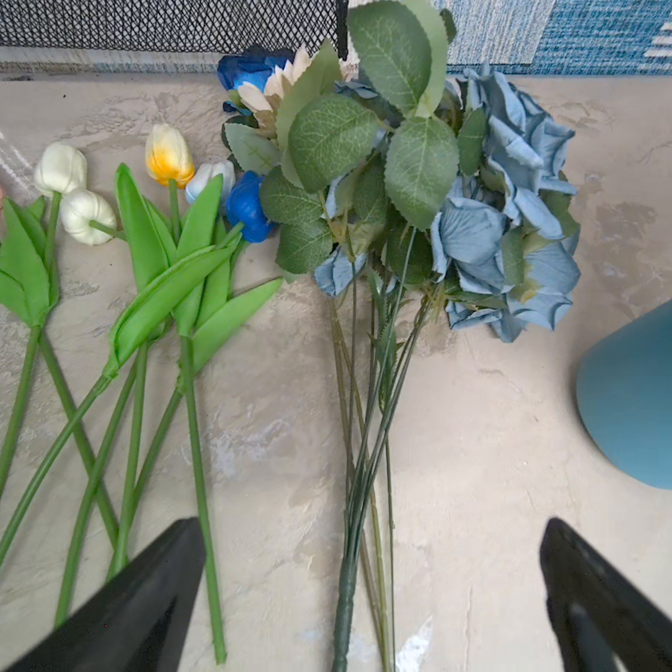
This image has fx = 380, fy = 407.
**Question:** To line the yellow tulip at 171,164 up horizontally with the veined leaf at 387,33 in the image, which way should it slide, right or left?
**Answer:** Right.

**Question:** Turning the photo upside down by flipping it top to bottom, on which side would the yellow tulip at 171,164 appear, left or right?
**Answer:** Left.

**Question:** Would the yellow tulip at 171,164 need a longer hook than the veined leaf at 387,33 to pull it in to the camera?
**Answer:** Yes.

